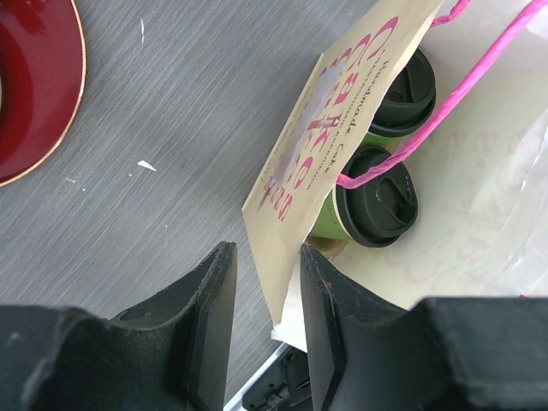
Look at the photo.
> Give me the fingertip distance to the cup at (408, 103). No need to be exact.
approx. 18 cm
